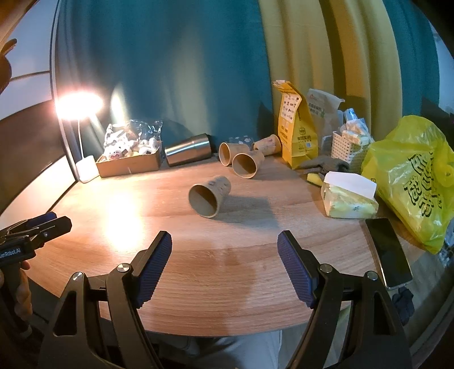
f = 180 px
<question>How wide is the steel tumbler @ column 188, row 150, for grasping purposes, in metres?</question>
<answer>0.078 metres.</answer>
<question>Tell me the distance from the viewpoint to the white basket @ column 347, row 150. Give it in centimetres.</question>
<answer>37.7 centimetres.</answer>
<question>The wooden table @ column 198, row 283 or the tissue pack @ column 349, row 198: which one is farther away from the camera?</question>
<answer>The tissue pack.</answer>
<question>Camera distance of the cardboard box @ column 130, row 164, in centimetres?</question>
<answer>53.6 centimetres.</answer>
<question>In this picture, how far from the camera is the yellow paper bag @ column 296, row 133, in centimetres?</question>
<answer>44.5 centimetres.</answer>
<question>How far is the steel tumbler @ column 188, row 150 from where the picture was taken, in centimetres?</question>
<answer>55.9 centimetres.</answer>
